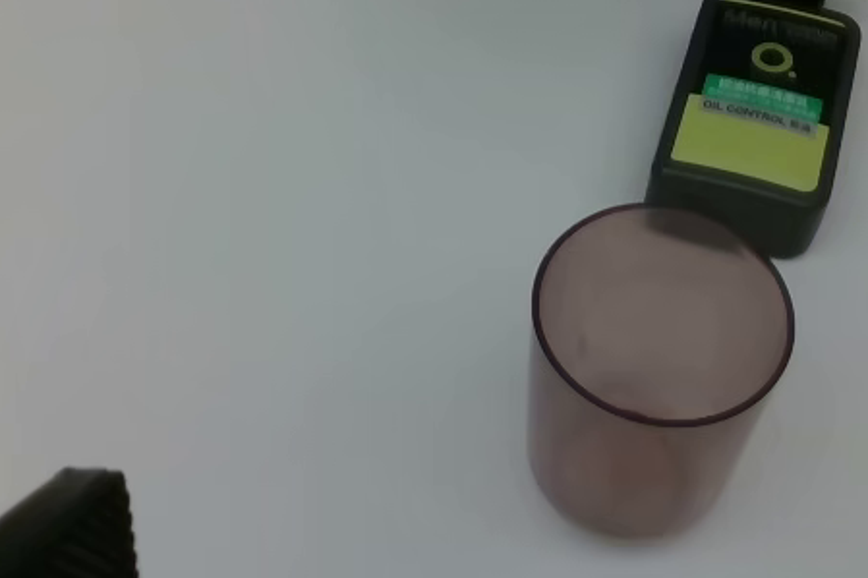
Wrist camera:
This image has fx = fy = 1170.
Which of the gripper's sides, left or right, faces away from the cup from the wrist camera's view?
left
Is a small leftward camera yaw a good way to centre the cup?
no
